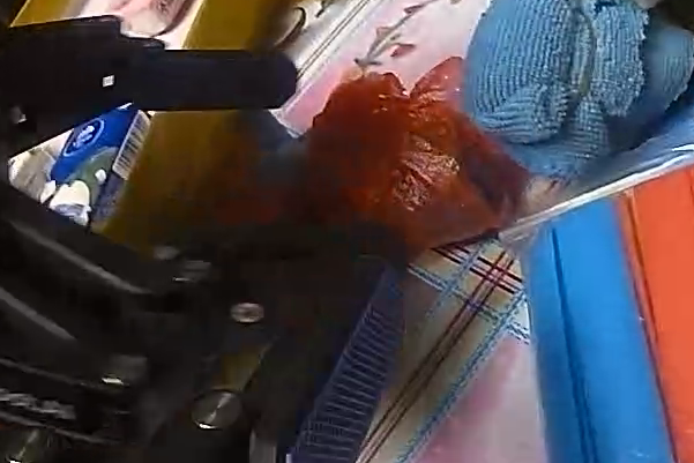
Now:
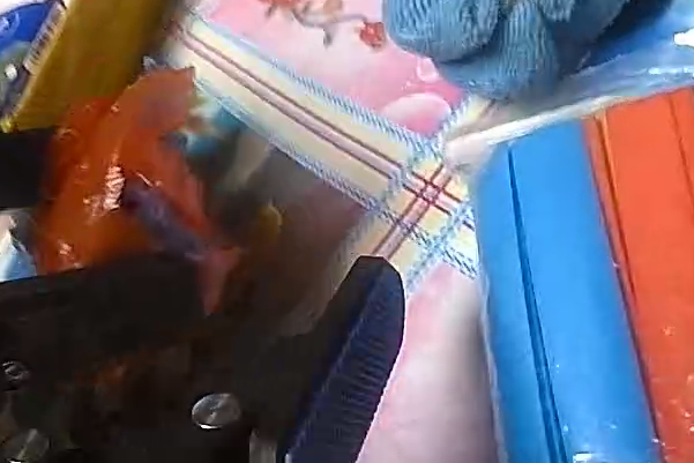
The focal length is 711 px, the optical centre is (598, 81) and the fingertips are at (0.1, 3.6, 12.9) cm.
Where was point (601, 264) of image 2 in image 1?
[629, 319]
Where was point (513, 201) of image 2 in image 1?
[556, 268]
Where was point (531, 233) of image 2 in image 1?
[572, 295]
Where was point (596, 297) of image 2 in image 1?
[625, 346]
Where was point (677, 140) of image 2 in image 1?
out of view
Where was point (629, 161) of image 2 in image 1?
[655, 228]
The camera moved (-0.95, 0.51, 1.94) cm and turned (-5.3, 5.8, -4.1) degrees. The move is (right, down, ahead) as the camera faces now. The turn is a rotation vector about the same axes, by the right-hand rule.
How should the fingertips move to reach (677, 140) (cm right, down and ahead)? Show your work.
Match in image 1: out of view, so can't triangulate
Depth by eye ≈ 13.9 cm
Right of the camera = (x − centre x) × depth ÷ focal length = (677 − 598) × 13.9 ÷ 711 = 1.5 cm
Down from the camera = (y − centre y) × depth ÷ focal length = (140 − 81) × 13.9 ÷ 711 = 1.2 cm
From the fingertips = (right, down, depth) − fingertips = (1.5, 1.2, 13.9) − (0.1, 3.6, 12.9) = (1.4, -2.4, 1.0) cm
Between the fingers? no
